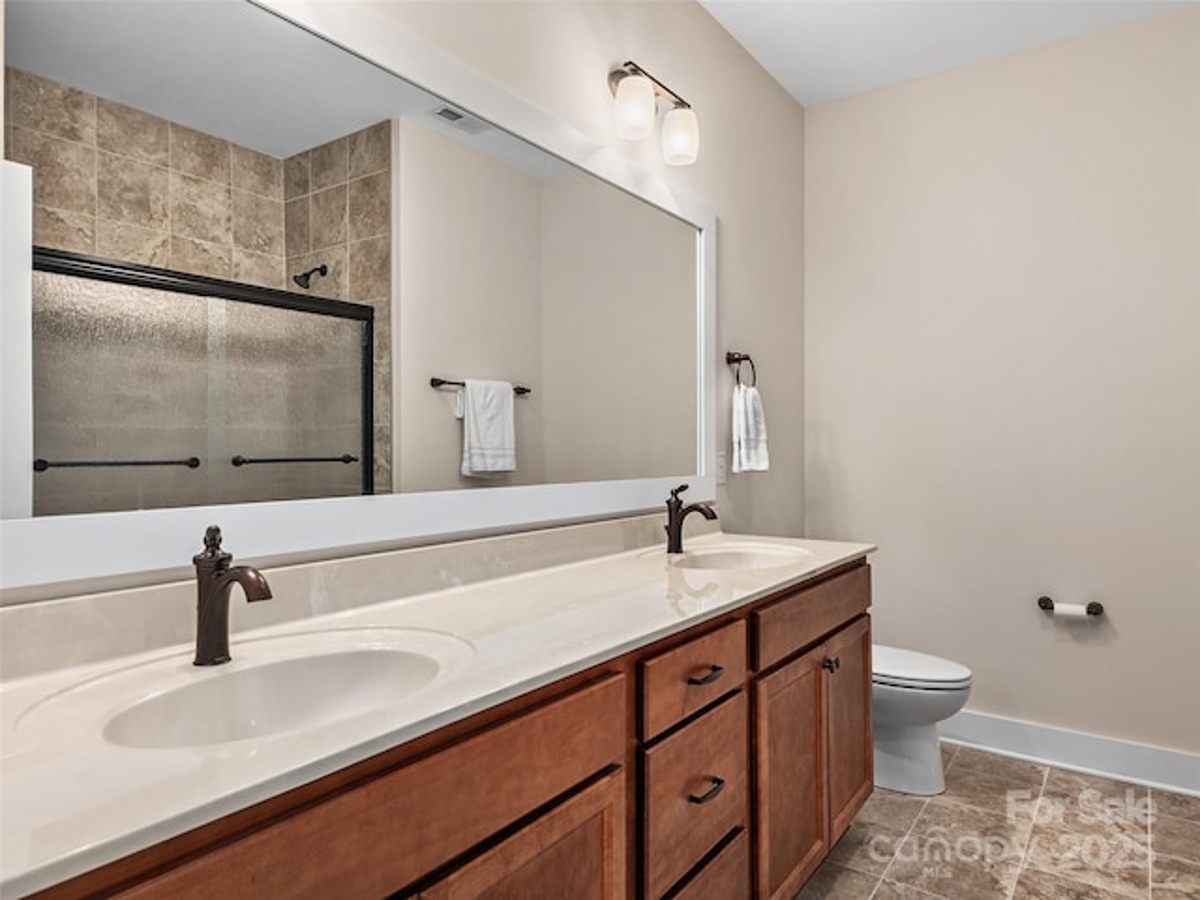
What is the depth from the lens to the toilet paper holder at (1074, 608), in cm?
261.3
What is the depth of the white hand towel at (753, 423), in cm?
253.9
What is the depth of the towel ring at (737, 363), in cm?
262.1
